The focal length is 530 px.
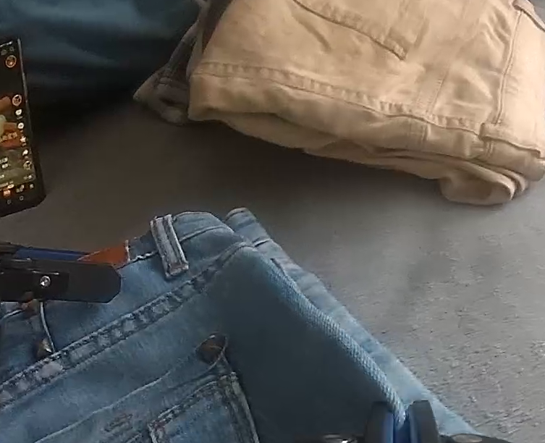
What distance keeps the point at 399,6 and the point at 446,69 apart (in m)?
0.065

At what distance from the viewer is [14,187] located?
0.491 meters

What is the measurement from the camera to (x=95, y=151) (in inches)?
21.26

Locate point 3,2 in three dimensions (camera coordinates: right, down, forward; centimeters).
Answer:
(-28.7, -22.9, 48.0)

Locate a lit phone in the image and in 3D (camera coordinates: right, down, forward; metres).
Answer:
(0, 132), at (-0.270, -0.093, 0.482)

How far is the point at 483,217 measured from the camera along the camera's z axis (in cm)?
33.5

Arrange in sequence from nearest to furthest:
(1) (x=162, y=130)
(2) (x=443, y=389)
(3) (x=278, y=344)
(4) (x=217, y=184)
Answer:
1. (3) (x=278, y=344)
2. (2) (x=443, y=389)
3. (4) (x=217, y=184)
4. (1) (x=162, y=130)

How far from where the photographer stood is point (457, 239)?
327 millimetres

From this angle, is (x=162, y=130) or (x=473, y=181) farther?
(x=162, y=130)

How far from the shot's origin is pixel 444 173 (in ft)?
1.131

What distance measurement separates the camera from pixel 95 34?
502mm

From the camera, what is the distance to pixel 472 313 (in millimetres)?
281

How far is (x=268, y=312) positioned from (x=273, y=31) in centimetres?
23.5

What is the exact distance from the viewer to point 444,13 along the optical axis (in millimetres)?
397

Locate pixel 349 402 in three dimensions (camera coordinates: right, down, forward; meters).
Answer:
(0.023, 0.056, 0.160)

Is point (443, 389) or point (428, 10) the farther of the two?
point (428, 10)

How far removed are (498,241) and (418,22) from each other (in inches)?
7.21

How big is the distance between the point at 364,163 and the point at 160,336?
19.7 cm
